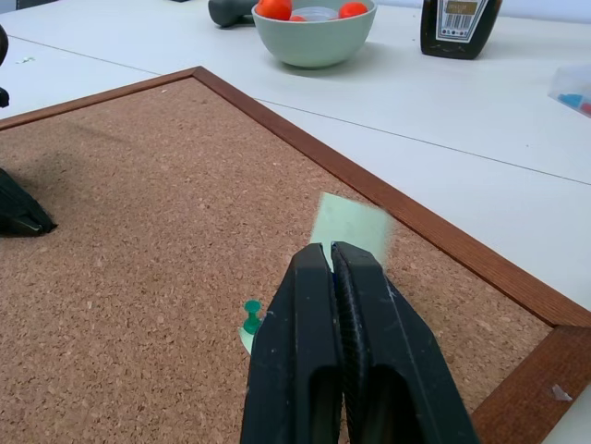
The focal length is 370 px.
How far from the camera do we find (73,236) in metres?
0.20

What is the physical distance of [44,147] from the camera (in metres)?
0.27

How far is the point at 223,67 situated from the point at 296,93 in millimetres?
108

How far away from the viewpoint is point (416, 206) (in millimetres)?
202

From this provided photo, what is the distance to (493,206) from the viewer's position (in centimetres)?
21.5

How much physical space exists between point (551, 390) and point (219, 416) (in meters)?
0.12

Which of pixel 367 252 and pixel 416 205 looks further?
pixel 416 205

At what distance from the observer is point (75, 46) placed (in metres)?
0.48

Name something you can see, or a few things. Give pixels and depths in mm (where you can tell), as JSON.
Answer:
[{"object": "green note", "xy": [351, 225]}, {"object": "green pushpin", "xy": [251, 316], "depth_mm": 146}]

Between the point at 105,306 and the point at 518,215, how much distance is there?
0.736 feet

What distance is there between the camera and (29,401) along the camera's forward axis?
13.1 centimetres

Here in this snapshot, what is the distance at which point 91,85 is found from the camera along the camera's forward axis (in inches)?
14.65

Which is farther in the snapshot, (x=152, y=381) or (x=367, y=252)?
(x=152, y=381)

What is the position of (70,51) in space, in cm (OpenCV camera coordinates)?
(-28.4, -22.2, 46.4)

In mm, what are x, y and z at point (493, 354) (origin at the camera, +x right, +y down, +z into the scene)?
(78, 51, 138)

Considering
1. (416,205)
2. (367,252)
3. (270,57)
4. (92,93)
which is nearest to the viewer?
(367,252)

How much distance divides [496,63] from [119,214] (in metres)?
0.40

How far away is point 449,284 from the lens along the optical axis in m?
0.16
